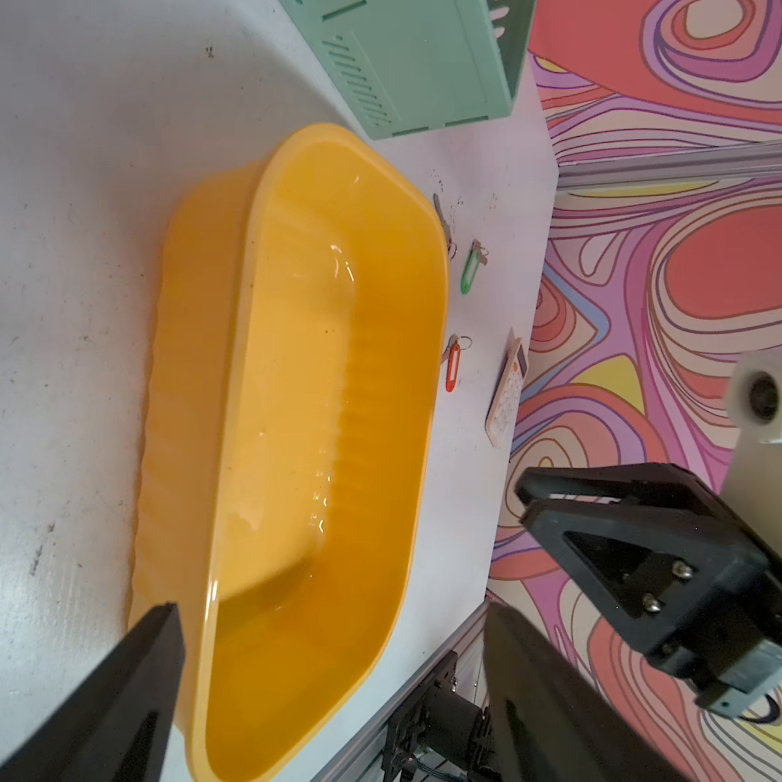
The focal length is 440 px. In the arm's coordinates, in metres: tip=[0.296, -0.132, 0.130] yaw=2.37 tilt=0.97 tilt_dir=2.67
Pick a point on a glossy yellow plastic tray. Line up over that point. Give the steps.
Glossy yellow plastic tray: pixel (304, 297)
Going straight down, the gripper lands at: (72, 487)
Gap right in the image: about 0.131 m
Gap up in the image: about 0.060 m
Image right, in the arm's axes = (cos(yaw), sin(yaw)) = (cos(2.37), sin(2.37)) = (-0.717, 0.697)
Image up, in the arm's axes = (-sin(yaw), cos(yaw)) = (-0.697, -0.717)
Move = gap right * image right + gap up * image up = 0.131 * (-0.717, 0.697) + 0.060 * (-0.697, -0.717) = (-0.136, 0.048) m
New position = tip + move = (0.296, -0.132) + (-0.136, 0.048) = (0.160, -0.084) m
Length of the move = sqrt((-0.136)^2 + 0.048^2) = 0.144 m
Lined up before the move (within 0.02 m)? 0.144 >= 0.02, so no
